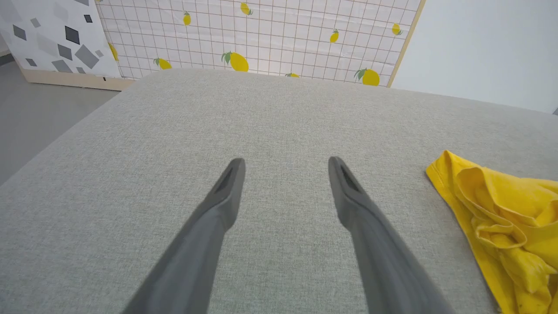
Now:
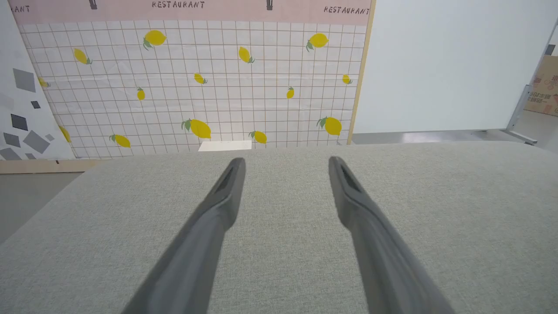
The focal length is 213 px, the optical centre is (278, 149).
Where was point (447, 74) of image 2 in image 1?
[505, 43]
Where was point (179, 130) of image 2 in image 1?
[219, 62]
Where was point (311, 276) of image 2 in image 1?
[352, 160]
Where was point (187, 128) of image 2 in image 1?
[227, 61]
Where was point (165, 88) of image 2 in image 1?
[210, 15]
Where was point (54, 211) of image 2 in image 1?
[132, 96]
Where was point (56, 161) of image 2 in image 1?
[104, 78]
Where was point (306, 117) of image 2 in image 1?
[345, 66]
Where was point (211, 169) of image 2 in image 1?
[263, 83]
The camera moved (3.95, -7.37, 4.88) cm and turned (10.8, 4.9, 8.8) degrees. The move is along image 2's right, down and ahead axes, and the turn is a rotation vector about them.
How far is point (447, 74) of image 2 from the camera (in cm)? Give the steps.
Match in image 1: (505, 43)
Lens distortion: too large to triangulate
Estimated depth ≈ 108.0 cm
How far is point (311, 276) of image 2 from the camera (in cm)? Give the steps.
Match in image 1: (352, 160)
Lens distortion: small
With the camera's turn undone = (352, 160) rotated by (-10.8, -4.9, -8.8) degrees = (337, 190)
Disparity in y = 190 − 276 = -86 px
Pixels from centre = 190 − 149 = 41 px
Depth = (focal length × move down − pixels from centre × move ahead) ÷ disparity = (213 × (-7.37) − 41 × 4.88) ÷ (-86) = (-1569.81 − 200.08) ÷ (-86) = -1769.89 ÷ (-86) = 20.6 cm
